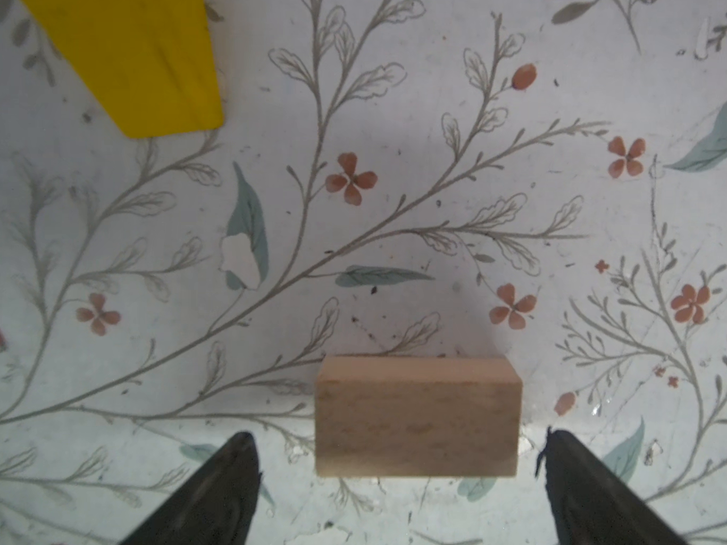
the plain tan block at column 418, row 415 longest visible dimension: 5.9 cm.
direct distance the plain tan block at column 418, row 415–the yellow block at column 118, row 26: 11.7 cm.
